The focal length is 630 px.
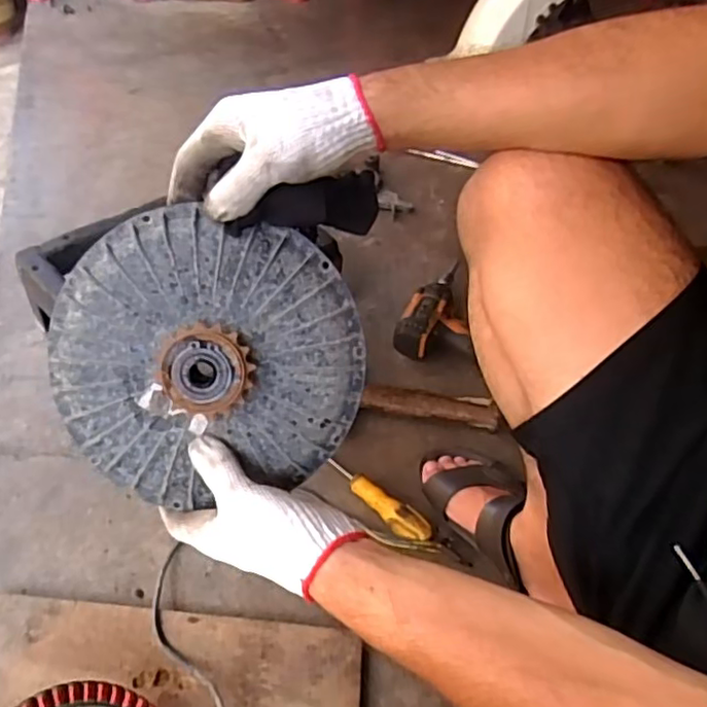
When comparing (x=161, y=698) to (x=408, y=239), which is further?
(x=408, y=239)

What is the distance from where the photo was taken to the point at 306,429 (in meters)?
0.459

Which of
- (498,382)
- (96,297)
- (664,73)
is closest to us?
(664,73)

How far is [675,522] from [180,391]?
335mm

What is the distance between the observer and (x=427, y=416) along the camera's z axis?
843mm

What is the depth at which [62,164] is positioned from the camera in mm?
1317

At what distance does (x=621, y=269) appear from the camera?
1.357 ft

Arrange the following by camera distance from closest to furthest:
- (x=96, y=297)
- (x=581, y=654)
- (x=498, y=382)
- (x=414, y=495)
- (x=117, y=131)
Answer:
(x=581, y=654), (x=96, y=297), (x=498, y=382), (x=414, y=495), (x=117, y=131)

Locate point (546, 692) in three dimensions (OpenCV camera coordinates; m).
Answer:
(0.094, 0.165, 0.307)

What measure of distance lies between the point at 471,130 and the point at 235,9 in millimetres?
2007

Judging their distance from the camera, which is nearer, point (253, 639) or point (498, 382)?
point (498, 382)

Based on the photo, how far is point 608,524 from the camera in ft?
1.466

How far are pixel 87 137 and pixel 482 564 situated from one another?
4.117 feet

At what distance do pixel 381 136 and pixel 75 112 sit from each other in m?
1.370

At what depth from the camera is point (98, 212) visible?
1198 mm

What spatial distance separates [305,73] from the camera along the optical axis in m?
1.776

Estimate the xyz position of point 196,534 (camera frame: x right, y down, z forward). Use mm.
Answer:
(-110, 127, 439)

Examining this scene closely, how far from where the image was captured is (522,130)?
1.335 feet

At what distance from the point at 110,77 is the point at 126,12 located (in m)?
0.539

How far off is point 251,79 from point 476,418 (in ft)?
4.193

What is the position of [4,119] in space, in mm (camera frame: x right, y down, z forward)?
(-821, -549, 1485)

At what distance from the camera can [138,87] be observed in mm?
1608

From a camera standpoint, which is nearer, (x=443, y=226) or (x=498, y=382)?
(x=498, y=382)
